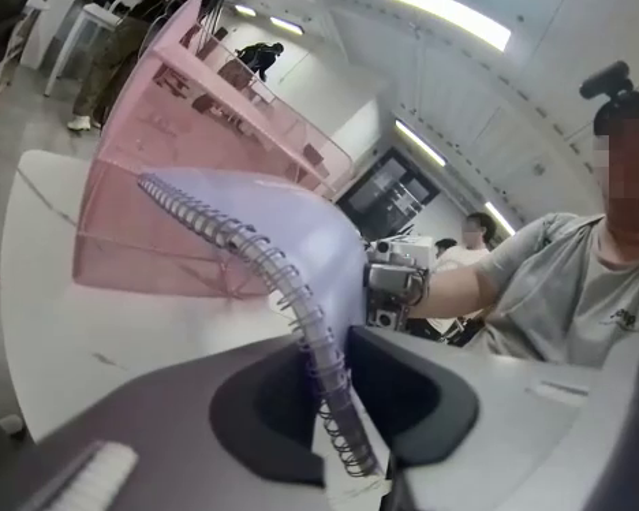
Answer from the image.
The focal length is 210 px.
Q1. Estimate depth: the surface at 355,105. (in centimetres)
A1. 283.3 centimetres.

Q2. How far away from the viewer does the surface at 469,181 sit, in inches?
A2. 118.0 inches.

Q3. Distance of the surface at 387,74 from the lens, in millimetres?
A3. 2546 millimetres.

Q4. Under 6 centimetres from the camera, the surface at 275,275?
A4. No.

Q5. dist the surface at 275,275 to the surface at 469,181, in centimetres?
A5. 416.2 centimetres.

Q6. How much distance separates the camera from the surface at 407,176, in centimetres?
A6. 448.9 centimetres.

